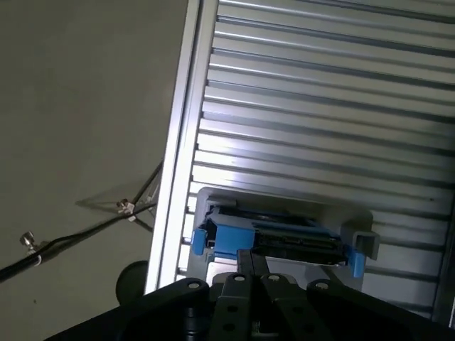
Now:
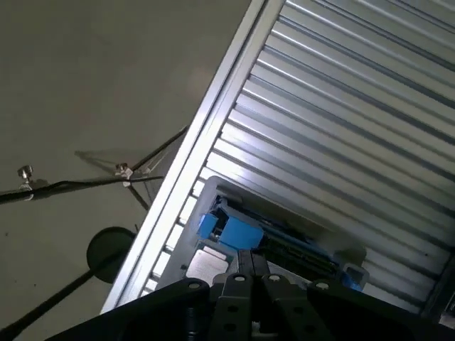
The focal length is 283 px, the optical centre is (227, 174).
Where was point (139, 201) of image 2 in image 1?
[149, 230]
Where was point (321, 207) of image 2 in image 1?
[316, 185]
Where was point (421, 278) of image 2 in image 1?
[433, 223]
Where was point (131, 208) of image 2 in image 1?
[144, 239]
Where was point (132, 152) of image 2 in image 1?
[128, 185]
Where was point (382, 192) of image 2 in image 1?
[370, 152]
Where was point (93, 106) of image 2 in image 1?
[77, 153]
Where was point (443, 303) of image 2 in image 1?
out of view
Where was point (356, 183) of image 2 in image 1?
[342, 152]
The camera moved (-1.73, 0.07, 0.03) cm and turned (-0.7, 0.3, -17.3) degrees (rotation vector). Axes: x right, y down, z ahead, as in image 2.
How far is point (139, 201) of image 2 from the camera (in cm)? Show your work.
Match in image 1: (149, 230)
Lens distortion: small
Without the rotation = (149, 230) rotated by (0.7, -0.3, 17.3) degrees = (135, 201)
Shift in x = 135 - 139 = -4 px, too small to triangulate
Depth ≈ 114.3 cm
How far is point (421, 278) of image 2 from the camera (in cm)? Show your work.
Match in image 1: (433, 223)
Lens distortion: small
Without the rotation = (433, 223) rotated by (0.7, -0.3, 17.3) degrees = (407, 278)
Shift in x = 407 - 421 = -14 px
Pixels from centre = 407 - 227 = 180 px
Depth = (focal length × move right - pixels from centre × move ahead) / shift = (283 × (-1.73) - 180 × 0.03) / (-14) = (-489.59 - 5.4) / (-14) = -494.99 / (-14) = 35.4 cm
